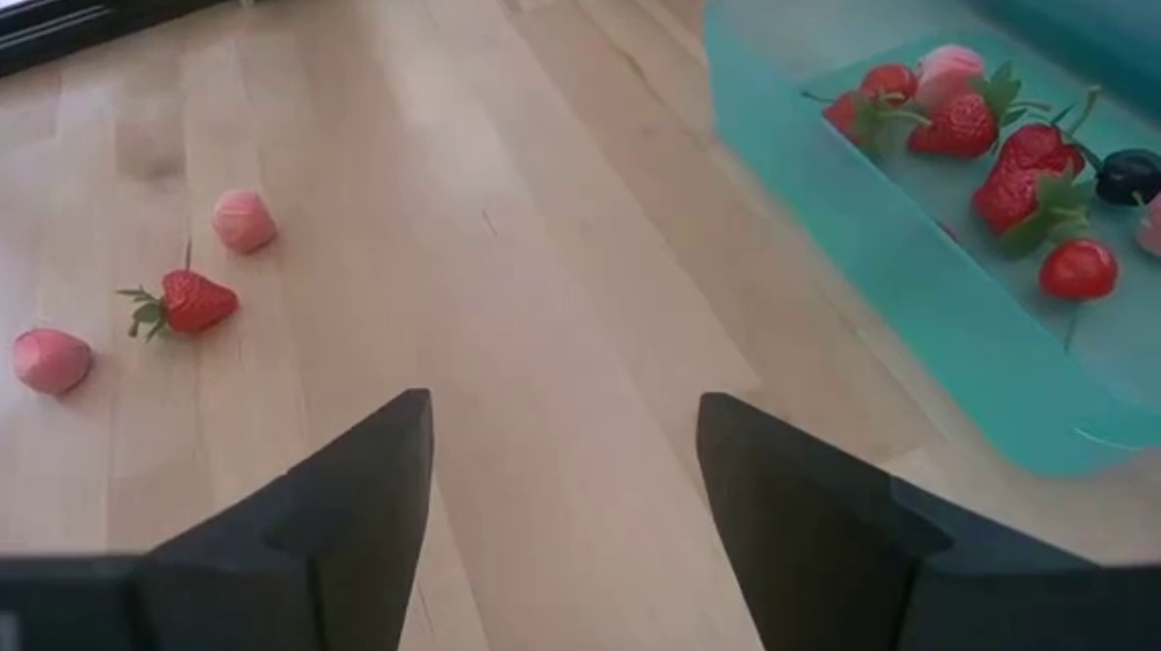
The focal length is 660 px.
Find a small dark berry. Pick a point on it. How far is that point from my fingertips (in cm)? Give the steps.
Where the fingertips would meet: pixel (576, 433), depth ~ 10.9 cm
Small dark berry: pixel (1129, 172), depth ~ 28.0 cm
Ahead = object depth - fingertip depth = 28.0 - 10.9 = 17.1 cm
Right of the fingertips ~ 25.5 cm
Down from the fingertips ~ -8.2 cm
Straight-line distance = sqrt(ahead**2 + right**2 + down**2) = sqrt(17.1**2 + 25.5**2 + (-8.2)**2) = 31.8 cm
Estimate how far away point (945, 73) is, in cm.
32.4
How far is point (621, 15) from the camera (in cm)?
43.9
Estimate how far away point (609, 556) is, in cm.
24.1
